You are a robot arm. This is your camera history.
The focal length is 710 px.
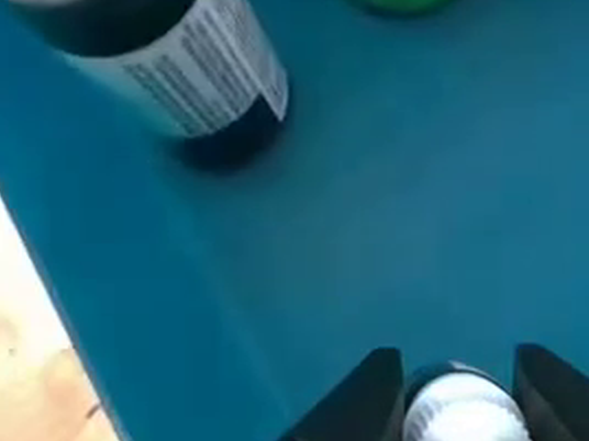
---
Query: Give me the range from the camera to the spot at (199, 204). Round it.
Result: Roughly 18 cm.
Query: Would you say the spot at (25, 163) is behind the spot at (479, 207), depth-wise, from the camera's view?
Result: No.
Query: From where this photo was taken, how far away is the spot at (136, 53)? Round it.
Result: Roughly 12 cm.
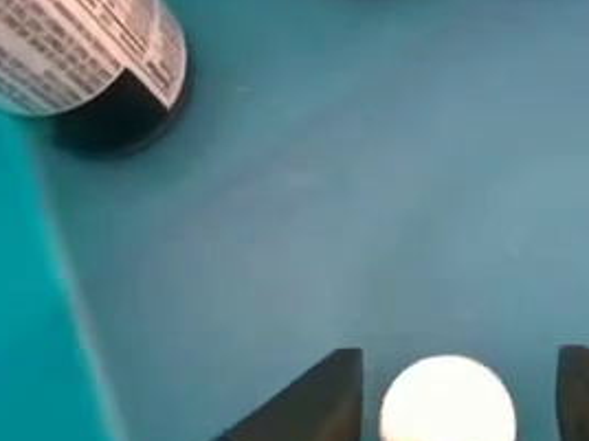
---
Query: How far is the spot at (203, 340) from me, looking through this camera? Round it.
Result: Roughly 14 cm.
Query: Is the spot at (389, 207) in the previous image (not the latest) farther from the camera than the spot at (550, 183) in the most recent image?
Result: Yes.
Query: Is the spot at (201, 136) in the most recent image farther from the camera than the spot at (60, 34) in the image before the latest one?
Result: Yes.
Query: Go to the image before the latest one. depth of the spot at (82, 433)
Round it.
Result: Roughly 17 cm.
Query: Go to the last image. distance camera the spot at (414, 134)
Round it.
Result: Roughly 14 cm.
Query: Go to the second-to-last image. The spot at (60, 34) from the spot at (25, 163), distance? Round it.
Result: Roughly 2 cm.
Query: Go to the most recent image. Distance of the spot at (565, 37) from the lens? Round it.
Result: Roughly 14 cm.
